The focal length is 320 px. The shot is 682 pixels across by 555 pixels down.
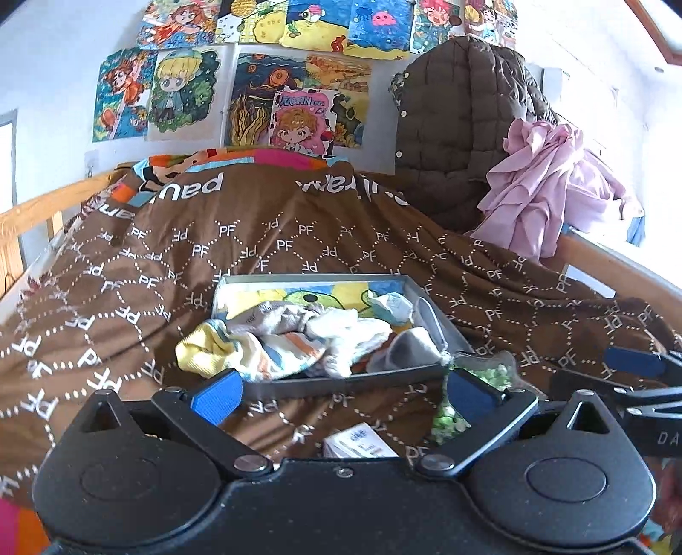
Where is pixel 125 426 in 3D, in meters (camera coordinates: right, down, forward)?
(-0.056, 0.034, 0.062)

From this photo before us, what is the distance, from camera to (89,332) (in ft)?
0.912

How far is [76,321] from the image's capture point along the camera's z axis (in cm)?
27.9

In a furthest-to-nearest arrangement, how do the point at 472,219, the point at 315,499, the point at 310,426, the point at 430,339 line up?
the point at 472,219 > the point at 430,339 > the point at 310,426 > the point at 315,499

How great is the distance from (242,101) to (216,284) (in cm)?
81.8

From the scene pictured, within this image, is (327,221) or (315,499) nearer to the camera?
(315,499)

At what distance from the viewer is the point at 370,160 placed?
3.944ft

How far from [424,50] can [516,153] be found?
0.792m

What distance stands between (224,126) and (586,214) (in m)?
1.158

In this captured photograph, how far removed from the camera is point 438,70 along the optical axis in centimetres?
76.7

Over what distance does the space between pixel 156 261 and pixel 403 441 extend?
1.668 feet

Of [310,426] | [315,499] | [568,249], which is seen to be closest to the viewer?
[315,499]

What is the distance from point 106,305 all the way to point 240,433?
248 mm

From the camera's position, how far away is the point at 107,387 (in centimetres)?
24.0

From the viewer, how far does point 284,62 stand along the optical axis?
0.934 metres

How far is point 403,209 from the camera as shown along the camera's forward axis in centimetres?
72.5

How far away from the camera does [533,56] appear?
1.126 meters

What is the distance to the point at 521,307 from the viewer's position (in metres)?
0.496

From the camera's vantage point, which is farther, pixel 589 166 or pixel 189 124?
pixel 189 124

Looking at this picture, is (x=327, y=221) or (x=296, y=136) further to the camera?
(x=296, y=136)

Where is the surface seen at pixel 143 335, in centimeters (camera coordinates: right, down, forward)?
(-25.9, 5.3, 35.0)

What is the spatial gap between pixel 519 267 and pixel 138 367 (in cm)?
63.7

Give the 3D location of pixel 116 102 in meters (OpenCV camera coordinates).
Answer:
(-0.859, -0.720, 0.801)
